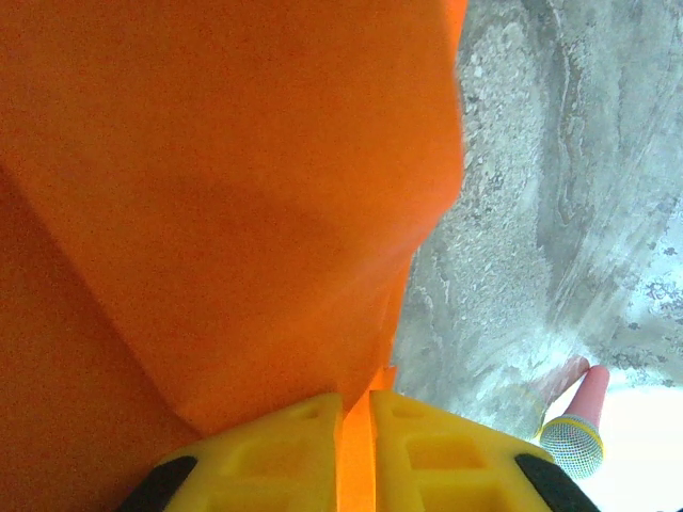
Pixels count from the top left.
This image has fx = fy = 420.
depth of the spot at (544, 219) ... 6.1 inches.
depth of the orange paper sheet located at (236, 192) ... 2.1 inches.
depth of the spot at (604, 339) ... 19.2 inches.
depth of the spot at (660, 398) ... 22.1 inches.
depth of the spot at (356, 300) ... 3.2 inches.
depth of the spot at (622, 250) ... 12.7 inches.
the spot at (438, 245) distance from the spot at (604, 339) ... 19.2 inches.
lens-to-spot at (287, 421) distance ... 2.9 inches.
